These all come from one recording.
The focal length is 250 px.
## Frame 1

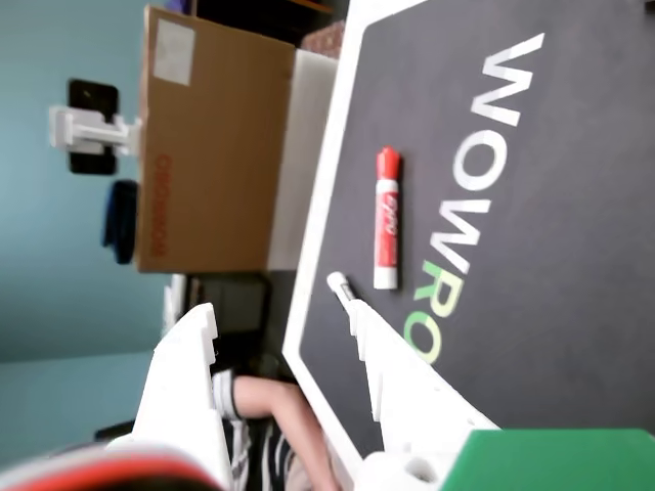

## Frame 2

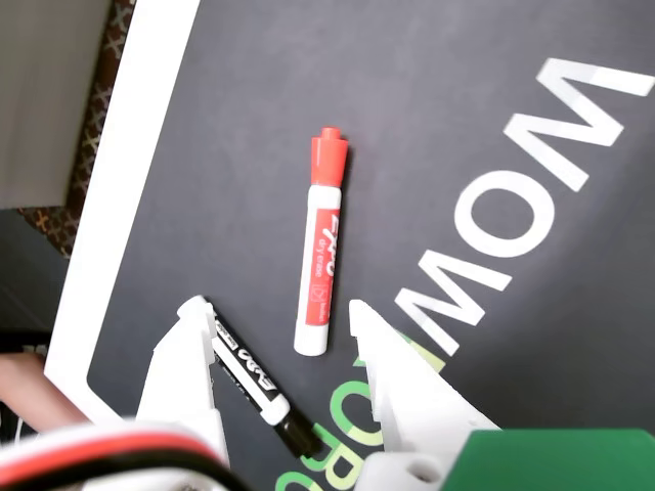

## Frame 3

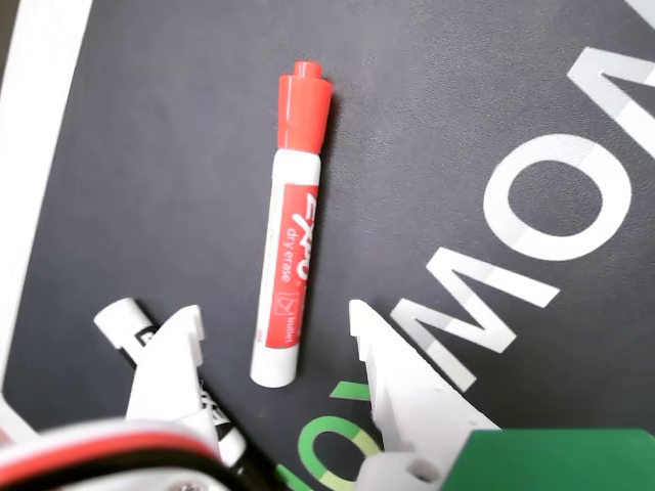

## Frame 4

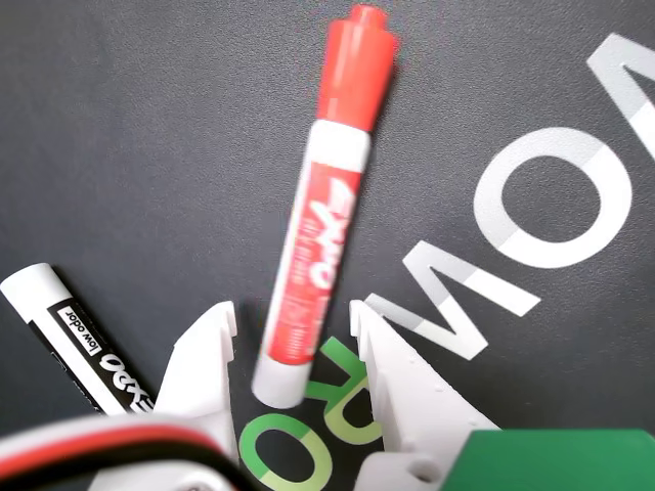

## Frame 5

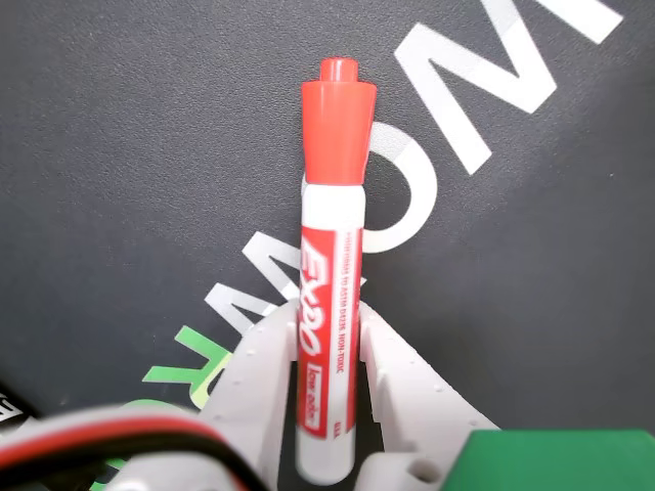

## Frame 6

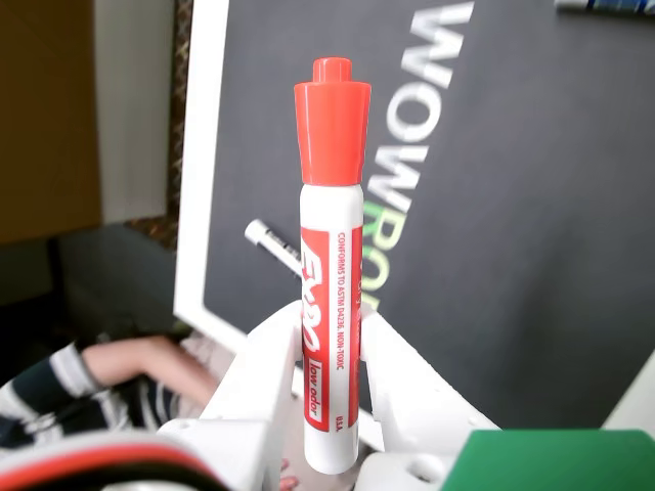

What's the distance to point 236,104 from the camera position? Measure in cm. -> 33.3
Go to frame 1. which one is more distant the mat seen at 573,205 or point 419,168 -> point 419,168
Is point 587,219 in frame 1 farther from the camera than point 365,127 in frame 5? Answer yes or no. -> yes
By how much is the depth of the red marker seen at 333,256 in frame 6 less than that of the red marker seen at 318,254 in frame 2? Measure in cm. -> 6.4
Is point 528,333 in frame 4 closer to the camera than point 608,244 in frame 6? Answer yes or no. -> yes
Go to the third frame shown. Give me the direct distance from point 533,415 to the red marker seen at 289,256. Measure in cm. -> 12.8
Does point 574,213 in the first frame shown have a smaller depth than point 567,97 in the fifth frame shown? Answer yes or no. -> no
